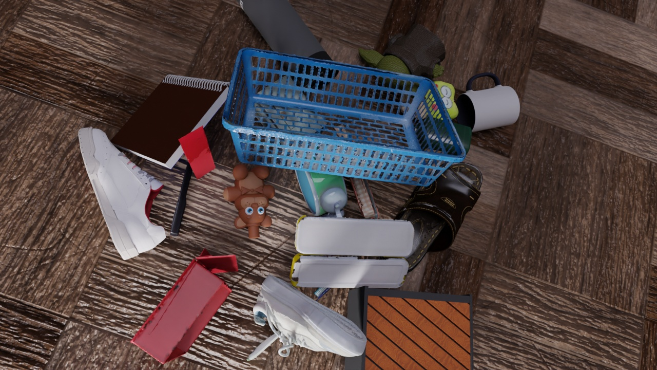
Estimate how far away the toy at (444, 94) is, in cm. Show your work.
Opposite edges: (418, 108), (458, 108)
Real size parallel to the image plane ≈ 8.1 cm
Size in the image = 458 - 418 = 40 px
Focal length ≈ 470 px
Distance = focal length · real size / size in the image = 470 · 8.1 / 40 = 95.2 cm
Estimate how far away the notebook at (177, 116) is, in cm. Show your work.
Opposite edges: (112, 142), (228, 83)
Real size parallel to the image plane ≈ 22.6 cm
Size in the image = √((228 - 112)² + (142 - 83)²) = 130 px
Distance = focal length · real size / size in the image = 470 · 22.6 / 130 = 81.7 cm
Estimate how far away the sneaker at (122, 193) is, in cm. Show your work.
Opposite edges: (89, 127), (137, 256)
Real size parallel to the image plane ≈ 23.6 cm
Size in the image = √((137 - 89)² + (256 - 127)²) = 138 px
Distance = focal length · real size / size in the image = 470 · 23.6 / 138 = 80.4 cm
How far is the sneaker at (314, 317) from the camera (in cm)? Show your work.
Opposite edges: (254, 349), (364, 349)
Real size parallel to the image plane ≈ 17.2 cm
Size in the image = 364 - 254 = 110 px
Distance = focal length · real size / size in the image = 470 · 17.2 / 110 = 73.5 cm
